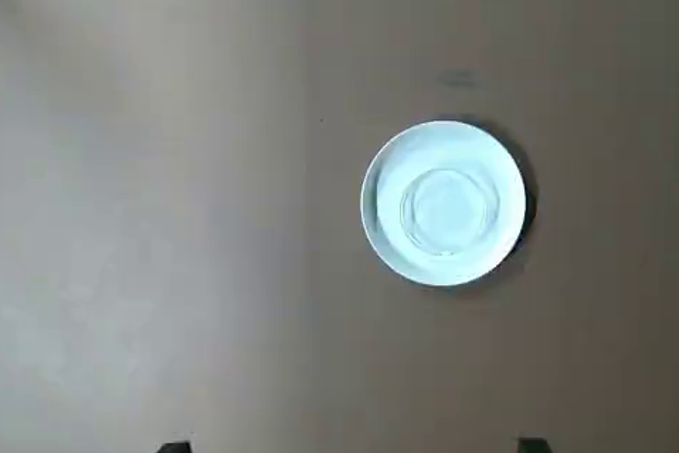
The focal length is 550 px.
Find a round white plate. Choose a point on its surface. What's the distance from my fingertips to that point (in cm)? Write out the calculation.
Where the fingertips would meet: at (360, 445), depth ≈ 15.6 cm
Round white plate: at (442, 199), depth ≈ 63.1 cm
Forward = object depth − fingertip depth = 63.1 − 15.6 = 47.5 cm
Right of the fingertips ≈ 6.9 cm
Down from the fingertips ≈ -11.5 cm
Distance = √(forward² + right² + down²) = √(47.5² + 6.9² + (-11.5)²) = 49.4 cm
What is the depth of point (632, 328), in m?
0.642
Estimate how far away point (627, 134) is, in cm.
61.3
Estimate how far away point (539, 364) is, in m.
0.654
